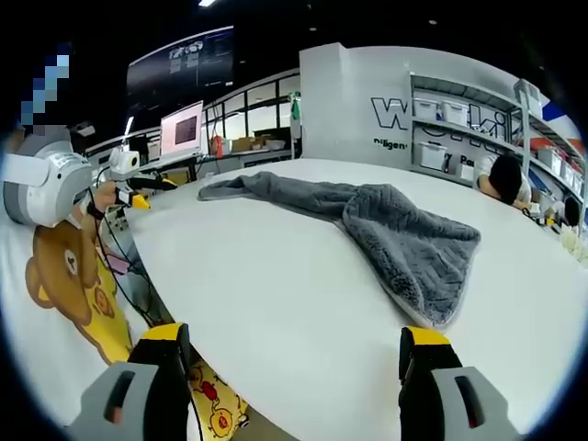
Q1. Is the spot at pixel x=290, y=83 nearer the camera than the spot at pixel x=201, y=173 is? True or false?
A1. False.

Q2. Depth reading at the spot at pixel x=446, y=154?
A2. 1.54 m.

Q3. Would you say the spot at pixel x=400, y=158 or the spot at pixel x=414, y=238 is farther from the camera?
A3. The spot at pixel x=400, y=158.

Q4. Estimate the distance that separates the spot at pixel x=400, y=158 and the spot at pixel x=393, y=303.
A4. 2.60 m.

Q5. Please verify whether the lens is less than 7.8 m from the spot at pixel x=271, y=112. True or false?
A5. True.

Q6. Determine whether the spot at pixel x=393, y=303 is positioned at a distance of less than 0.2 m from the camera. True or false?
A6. True.

